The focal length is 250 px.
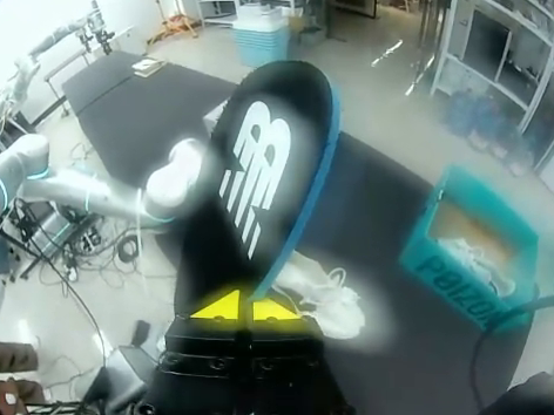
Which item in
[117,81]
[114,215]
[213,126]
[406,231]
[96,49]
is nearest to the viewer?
[114,215]

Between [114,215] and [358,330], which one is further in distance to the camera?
[114,215]

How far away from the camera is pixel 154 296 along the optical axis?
127.7 cm

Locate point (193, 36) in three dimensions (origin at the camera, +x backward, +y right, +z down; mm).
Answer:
(-3533, -1437, -3110)

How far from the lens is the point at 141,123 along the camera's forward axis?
957 millimetres

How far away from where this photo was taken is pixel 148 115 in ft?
3.235

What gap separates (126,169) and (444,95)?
3199mm

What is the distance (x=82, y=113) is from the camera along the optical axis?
1.125m

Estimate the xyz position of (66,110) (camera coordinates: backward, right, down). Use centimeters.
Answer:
(-272.5, -339.5, -159.7)

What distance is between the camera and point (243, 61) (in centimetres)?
257.6

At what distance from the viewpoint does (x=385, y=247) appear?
23.91 inches

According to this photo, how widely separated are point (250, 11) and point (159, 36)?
2.892 m

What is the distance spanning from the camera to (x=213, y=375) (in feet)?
0.207

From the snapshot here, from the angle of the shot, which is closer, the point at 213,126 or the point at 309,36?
the point at 213,126

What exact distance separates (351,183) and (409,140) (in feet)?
5.124

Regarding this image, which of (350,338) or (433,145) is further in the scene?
(433,145)

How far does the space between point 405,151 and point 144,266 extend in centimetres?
210.5

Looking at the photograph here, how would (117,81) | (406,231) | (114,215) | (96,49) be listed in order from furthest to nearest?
(96,49), (117,81), (406,231), (114,215)

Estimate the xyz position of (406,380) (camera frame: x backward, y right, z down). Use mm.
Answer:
(-423, 323, 409)

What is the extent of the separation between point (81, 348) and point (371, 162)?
6.370ft

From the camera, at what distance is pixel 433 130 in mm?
1934

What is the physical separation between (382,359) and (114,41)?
4991mm

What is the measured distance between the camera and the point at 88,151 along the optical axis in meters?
2.056
